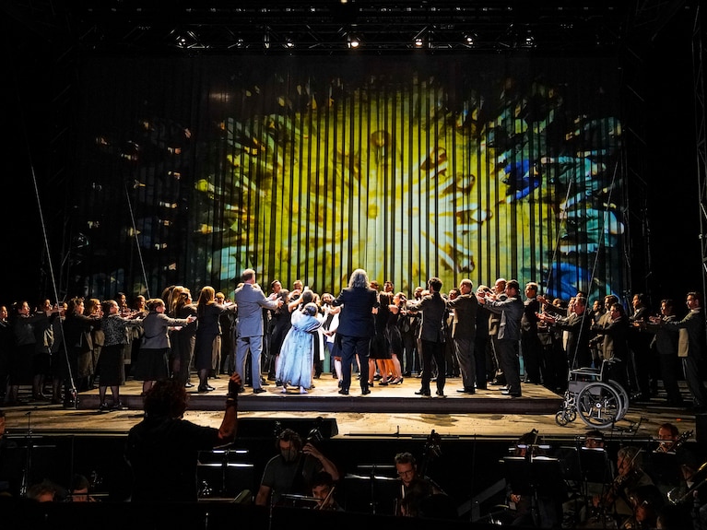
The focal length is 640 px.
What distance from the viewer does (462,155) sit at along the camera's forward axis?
1302 cm

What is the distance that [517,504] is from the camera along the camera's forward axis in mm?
4222

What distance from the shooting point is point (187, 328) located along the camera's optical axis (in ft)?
28.9

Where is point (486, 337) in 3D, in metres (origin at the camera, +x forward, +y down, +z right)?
(9.08, 1.03, 1.88)

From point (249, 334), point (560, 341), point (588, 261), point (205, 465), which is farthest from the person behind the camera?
point (588, 261)

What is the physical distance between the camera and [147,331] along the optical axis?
7.91 metres

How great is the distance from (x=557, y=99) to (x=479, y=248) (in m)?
3.45

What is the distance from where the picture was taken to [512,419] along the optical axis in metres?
7.35

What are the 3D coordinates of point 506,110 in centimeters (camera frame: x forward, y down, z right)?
(1295, -314, 310)

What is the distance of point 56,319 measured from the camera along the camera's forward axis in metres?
9.55

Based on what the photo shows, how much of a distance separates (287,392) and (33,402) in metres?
3.65

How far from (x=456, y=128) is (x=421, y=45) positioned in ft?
6.17

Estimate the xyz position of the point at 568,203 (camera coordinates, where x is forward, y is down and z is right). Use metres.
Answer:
(12.62, -1.22, 4.25)

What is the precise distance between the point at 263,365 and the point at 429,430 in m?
5.66

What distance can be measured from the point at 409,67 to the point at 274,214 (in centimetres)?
415

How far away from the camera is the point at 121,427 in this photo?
6811mm

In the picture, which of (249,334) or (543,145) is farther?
(543,145)

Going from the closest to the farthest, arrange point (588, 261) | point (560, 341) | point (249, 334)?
point (249, 334), point (560, 341), point (588, 261)

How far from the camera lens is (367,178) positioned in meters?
13.2

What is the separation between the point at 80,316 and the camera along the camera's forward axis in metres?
8.26

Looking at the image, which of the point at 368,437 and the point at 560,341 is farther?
the point at 560,341

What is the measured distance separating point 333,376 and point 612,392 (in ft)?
19.1

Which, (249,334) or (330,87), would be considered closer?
(249,334)
